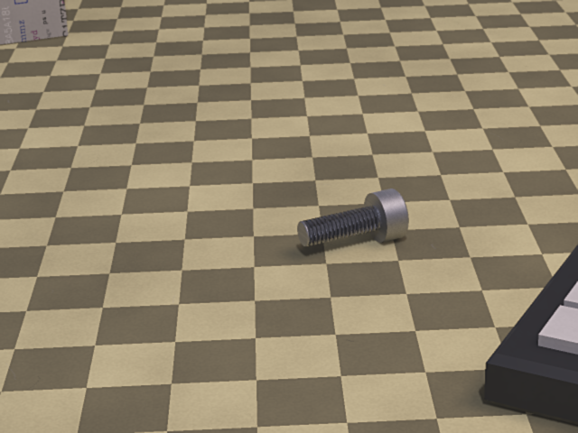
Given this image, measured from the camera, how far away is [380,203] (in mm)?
393

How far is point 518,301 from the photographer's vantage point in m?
0.363

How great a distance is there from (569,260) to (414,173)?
10.3 centimetres

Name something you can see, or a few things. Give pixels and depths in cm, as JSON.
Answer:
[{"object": "bolt", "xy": [371, 218], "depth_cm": 39.4}]

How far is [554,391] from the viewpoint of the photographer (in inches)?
12.01

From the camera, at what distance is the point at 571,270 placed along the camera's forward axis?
34.9 centimetres

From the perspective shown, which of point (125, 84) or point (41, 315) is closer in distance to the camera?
point (41, 315)

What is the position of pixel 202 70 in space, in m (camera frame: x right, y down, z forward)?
(-0.036, -0.061, 0.559)

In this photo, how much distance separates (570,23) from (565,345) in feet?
1.058

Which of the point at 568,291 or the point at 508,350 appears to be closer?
the point at 508,350

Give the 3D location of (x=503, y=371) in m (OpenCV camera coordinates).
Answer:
(0.050, 0.036, 0.310)

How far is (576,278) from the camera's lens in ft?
1.130

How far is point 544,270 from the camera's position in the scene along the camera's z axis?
14.97 inches

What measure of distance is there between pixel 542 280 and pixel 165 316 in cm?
10.6

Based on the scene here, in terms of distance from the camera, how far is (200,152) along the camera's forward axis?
47.3 cm

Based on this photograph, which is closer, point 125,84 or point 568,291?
point 568,291

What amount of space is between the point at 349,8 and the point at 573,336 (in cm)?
35.5

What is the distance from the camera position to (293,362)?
338mm
